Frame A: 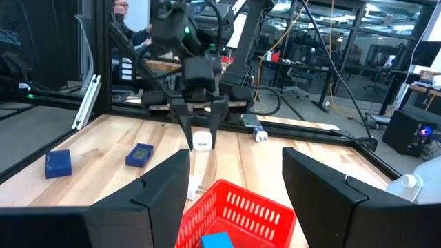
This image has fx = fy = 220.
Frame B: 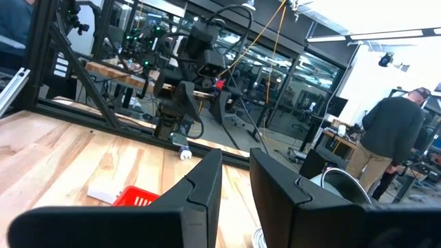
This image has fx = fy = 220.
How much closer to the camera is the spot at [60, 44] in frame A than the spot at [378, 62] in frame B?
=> 1.25 m
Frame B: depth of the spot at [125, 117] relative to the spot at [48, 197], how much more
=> About 0.39 m
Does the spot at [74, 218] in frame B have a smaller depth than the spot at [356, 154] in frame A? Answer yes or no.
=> Yes
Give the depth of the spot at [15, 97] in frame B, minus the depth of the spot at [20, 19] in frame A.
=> -1.86 m
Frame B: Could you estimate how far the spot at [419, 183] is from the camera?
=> About 2.97 m
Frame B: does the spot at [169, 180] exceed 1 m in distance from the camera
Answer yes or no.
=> No
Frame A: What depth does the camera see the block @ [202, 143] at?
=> About 0.34 m
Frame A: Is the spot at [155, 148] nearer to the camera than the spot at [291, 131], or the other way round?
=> The spot at [155, 148]
